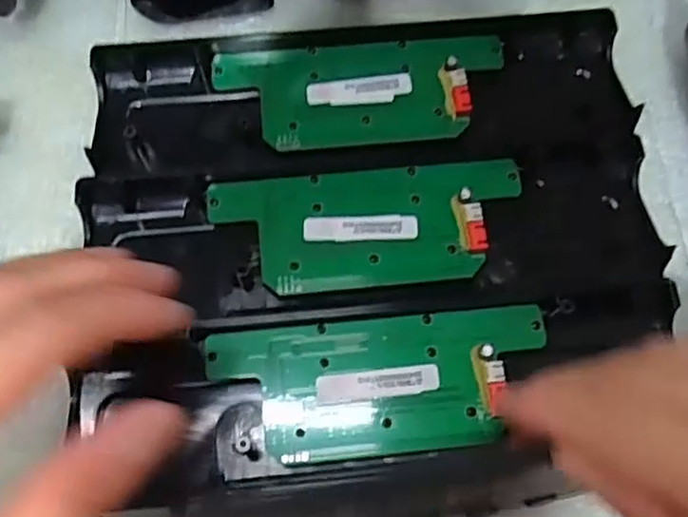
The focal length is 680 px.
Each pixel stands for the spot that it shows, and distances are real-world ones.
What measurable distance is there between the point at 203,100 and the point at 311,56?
55mm

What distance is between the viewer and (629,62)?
1.095 feet

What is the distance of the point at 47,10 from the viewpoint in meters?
0.352

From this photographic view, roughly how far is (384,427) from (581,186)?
0.142 metres

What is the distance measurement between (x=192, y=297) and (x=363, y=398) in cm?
8.3

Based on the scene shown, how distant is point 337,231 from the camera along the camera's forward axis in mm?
295

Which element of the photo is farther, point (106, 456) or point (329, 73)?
point (329, 73)

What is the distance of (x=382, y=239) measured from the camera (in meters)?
0.295

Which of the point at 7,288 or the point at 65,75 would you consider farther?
the point at 65,75

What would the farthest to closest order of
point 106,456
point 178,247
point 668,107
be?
point 668,107, point 178,247, point 106,456

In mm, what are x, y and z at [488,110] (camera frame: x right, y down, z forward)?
(68, -69, 319)

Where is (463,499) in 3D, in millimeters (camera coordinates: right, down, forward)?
(43, 86, 243)

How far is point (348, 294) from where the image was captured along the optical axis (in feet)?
0.944

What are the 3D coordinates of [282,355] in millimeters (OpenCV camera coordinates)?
(-25, 40, 276)

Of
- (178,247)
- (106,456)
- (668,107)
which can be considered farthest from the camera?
(668,107)

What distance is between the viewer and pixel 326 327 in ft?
0.923

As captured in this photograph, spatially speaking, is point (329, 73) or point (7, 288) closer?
point (7, 288)

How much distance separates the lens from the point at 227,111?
0.318 metres

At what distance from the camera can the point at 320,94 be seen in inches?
12.58

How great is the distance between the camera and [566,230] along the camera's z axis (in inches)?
11.96

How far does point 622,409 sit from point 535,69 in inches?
7.76

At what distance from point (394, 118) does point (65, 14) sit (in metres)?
0.181

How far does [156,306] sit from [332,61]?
18.8 cm
